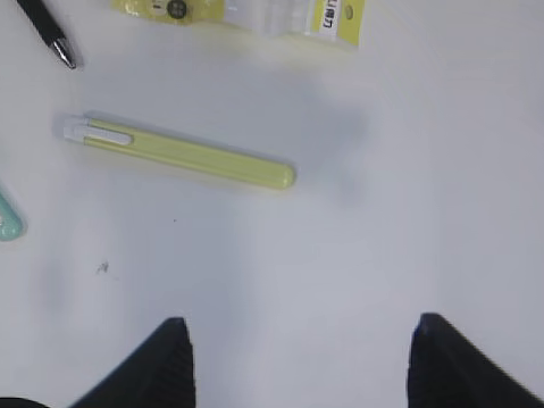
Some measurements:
Question: Does reaching the black pen located at (30,2) mean moving the hand left or right?
Answer: left

Question: What distance along the pointing axis separates the jaws from the black pen located at (30,2) (inches)? A rough figure will do. Just the number.
Answer: 9

